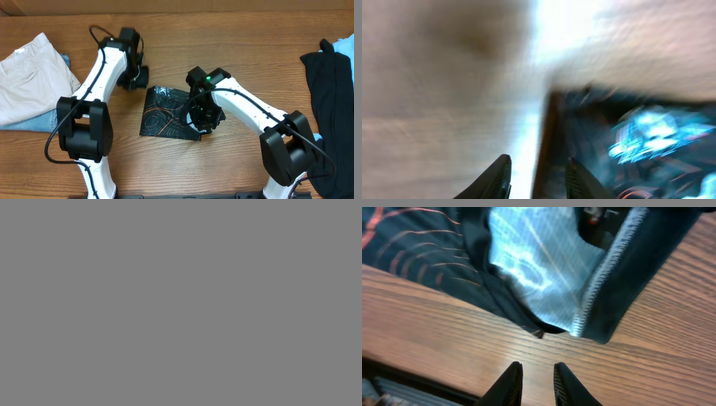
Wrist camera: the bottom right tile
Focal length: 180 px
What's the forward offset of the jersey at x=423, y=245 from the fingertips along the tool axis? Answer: 6.8 centimeters
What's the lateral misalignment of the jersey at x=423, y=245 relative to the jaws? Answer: 8.6 centimeters left
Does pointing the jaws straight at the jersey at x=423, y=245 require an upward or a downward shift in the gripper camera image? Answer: up
